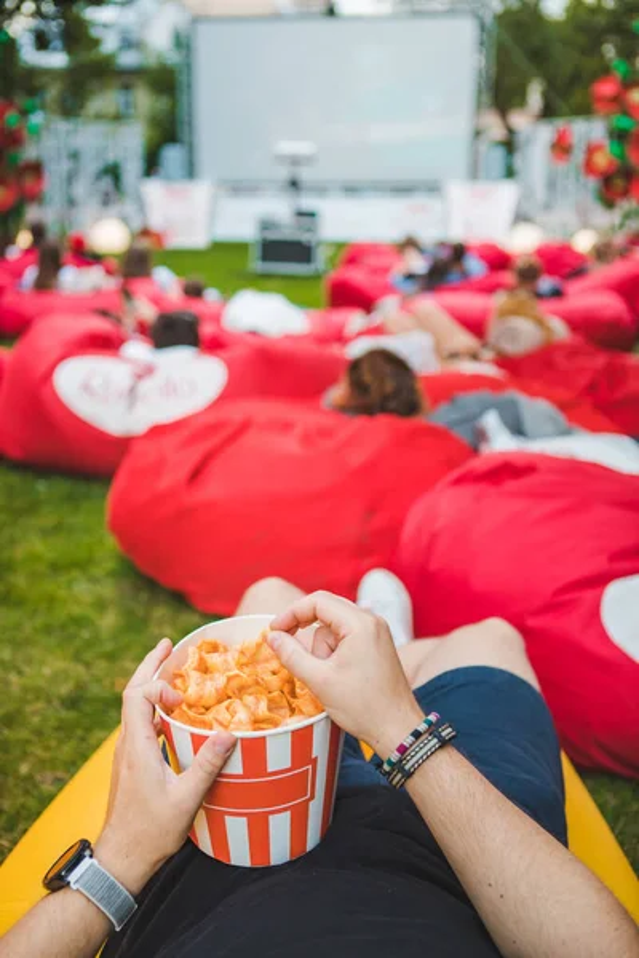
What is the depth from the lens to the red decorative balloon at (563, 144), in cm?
816.4
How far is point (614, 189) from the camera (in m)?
5.301
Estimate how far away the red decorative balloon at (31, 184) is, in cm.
723.4
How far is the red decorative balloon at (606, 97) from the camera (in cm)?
515.6
